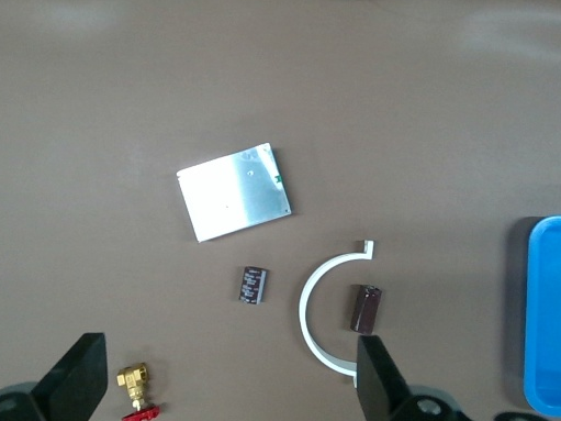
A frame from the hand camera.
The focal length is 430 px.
[request] Would the brown capacitor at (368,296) mostly fit inside a crop of the image's right half?
[reply] yes
[request] Sweeping a ruler's edge top-to-bottom across the picture, which object does it meet first, the white curved bracket or the brown capacitor?
[reply] the brown capacitor
[request] Would a gripper entering from the right border of the photo reach the brown capacitor sooner than one entering from the left border?
[reply] yes
